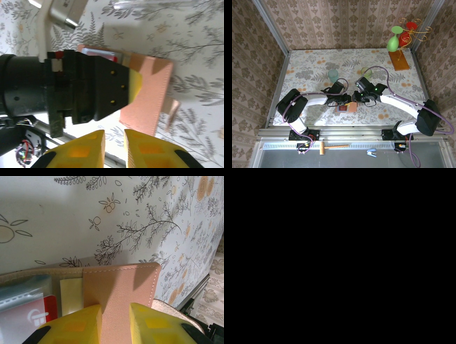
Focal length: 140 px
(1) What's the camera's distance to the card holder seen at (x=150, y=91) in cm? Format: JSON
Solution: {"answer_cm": 16.7}
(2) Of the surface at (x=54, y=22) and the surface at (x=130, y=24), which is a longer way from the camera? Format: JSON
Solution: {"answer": "surface at (x=130, y=24)"}
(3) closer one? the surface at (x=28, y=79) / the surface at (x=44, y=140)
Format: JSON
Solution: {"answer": "surface at (x=28, y=79)"}
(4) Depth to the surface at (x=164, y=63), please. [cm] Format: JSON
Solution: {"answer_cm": 15.0}
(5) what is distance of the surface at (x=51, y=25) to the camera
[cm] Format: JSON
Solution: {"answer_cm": 11.2}
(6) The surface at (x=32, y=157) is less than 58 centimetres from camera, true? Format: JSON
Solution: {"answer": true}
